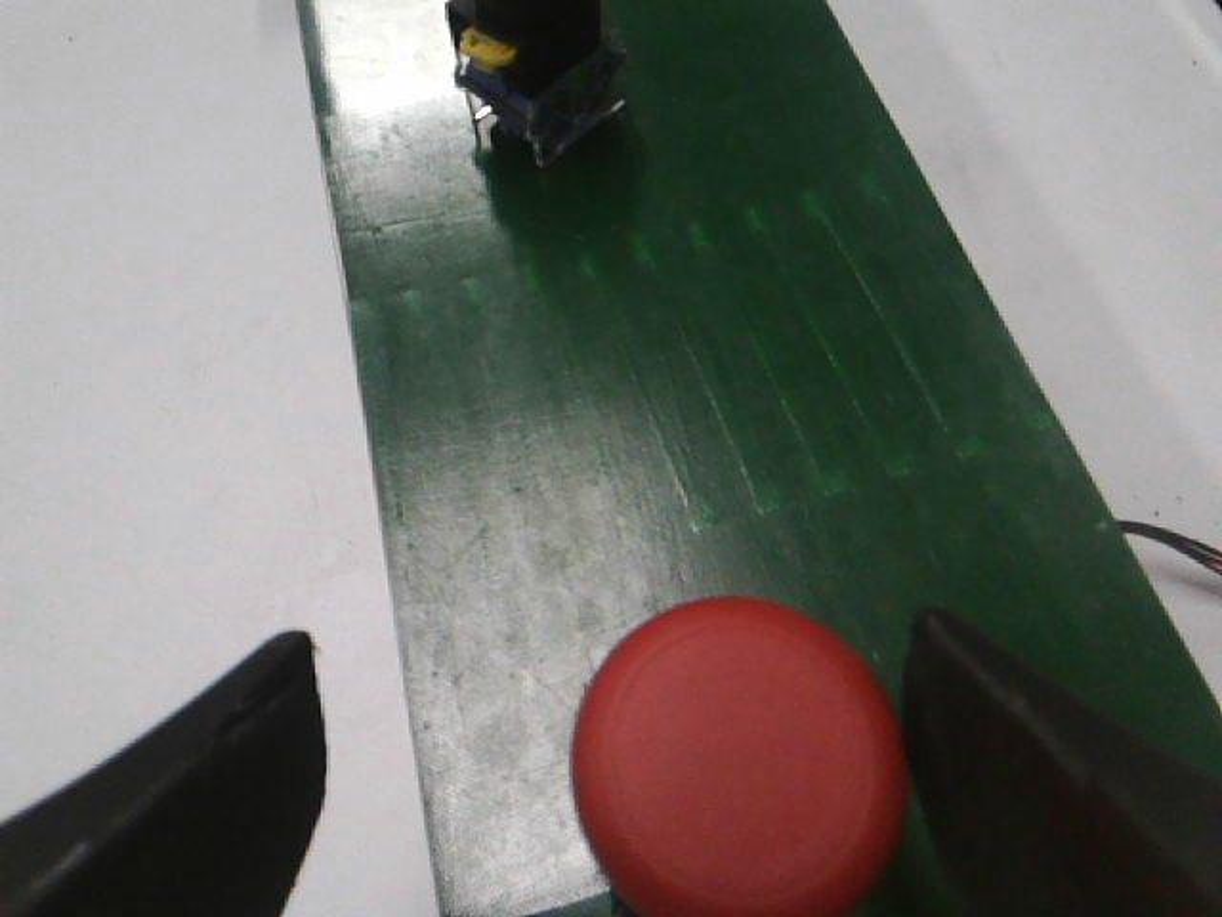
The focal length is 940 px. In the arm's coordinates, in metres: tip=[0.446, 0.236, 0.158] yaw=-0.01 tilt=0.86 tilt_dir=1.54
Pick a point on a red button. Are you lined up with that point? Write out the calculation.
Red button: at (741, 755)
Where the gripper would land if lowered straight down: (629, 695)
Offset right in the picture ≈ 0.012 m
Offset up in the picture ≈ -0.009 m
Picture right, in the arm's axes = (cos(yaw), sin(yaw)) = (cos(-0.01), sin(-0.01)) = (1.000, -0.010)
Picture up, in the arm's axes = (-sin(yaw), cos(yaw)) = (0.010, 1.000)
Move = offset right * picture right + offset up * picture up = 0.012 * (1.000, -0.010) + (-0.009) * (0.010, 1.000) = (0.012, -0.009) m
Goal = tip + move = (0.446, 0.236) + (0.012, -0.009) = (0.458, 0.227) m
Length of the move = sqrt(0.012^2 + (-0.009)^2) = 0.015 m
Lined up (within 0.02 m)? 0.015 < 0.02, so yes
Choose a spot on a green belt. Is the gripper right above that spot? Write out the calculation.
Green belt: at (631, 383)
Where the gripper would land if lowered straight down: (629, 695)
Offset right in the picture ≈ 0.004 m
Offset up in the picture ≈ 0.086 m
Picture right, in the arm's axes = (cos(yaw), sin(yaw)) = (cos(-0.01), sin(-0.01)) = (1.000, -0.010)
Picture up, in the arm's axes = (-sin(yaw), cos(yaw)) = (0.010, 1.000)
Move = offset right * picture right + offset up * picture up = 0.004 * (1.000, -0.010) + 0.086 * (0.010, 1.000) = (0.005, 0.086) m
Goal = tip + move = (0.446, 0.236) + (0.005, 0.086) = (0.451, 0.322) m
Length of the move = sqrt(0.005^2 + 0.086^2) = 0.086 m
Lined up (within 0.02 m)? 0.086 >= 0.02, so no
